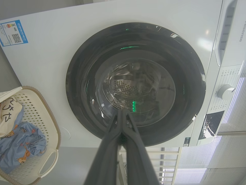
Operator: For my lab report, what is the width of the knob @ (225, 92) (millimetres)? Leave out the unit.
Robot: 52
